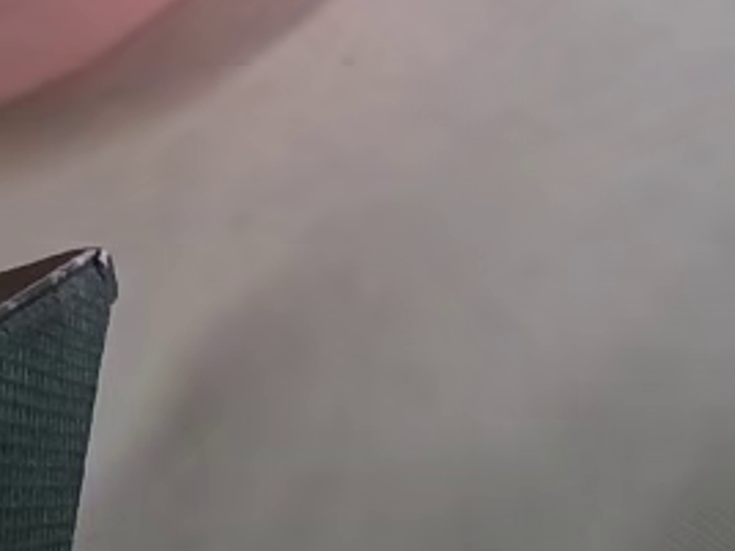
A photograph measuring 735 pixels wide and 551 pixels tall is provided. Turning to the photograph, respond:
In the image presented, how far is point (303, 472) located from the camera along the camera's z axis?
113 mm

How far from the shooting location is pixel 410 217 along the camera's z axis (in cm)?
13.1

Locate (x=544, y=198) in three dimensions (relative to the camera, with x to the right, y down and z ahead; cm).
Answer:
(2.1, -0.9, 12.9)

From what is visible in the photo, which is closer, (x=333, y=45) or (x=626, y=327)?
(x=626, y=327)

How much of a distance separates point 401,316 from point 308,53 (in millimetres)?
48

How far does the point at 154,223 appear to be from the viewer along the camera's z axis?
136mm

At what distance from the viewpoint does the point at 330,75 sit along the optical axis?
149mm

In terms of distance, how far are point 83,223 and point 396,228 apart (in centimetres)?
4.1

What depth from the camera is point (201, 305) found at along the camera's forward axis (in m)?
0.128

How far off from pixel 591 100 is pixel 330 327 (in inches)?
1.79

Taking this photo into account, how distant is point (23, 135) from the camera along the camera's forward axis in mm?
151

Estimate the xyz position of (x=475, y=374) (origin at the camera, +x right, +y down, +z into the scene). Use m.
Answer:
(0.012, 0.010, 0.117)

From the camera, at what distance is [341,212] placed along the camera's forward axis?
133 mm

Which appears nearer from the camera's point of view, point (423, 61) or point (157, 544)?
point (157, 544)

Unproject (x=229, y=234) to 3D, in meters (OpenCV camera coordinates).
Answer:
(-0.017, -0.005, 0.134)

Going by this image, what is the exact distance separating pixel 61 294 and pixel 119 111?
6.8 cm

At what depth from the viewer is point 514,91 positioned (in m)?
0.140

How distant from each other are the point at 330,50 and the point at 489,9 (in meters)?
0.023

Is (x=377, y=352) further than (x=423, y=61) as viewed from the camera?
No

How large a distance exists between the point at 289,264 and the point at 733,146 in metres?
0.055

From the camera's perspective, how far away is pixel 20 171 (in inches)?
5.79
